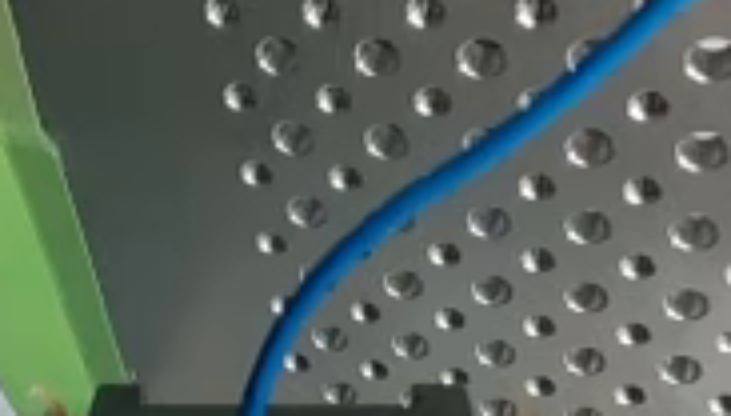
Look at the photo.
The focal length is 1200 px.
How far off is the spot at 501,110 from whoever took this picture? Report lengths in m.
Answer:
0.241
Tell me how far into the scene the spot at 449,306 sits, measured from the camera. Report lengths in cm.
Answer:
27.9
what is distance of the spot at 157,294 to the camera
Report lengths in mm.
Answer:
300
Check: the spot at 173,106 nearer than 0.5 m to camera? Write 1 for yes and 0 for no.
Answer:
1
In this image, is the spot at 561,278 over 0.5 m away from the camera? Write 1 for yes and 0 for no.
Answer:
0
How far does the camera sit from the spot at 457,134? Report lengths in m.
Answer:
0.247
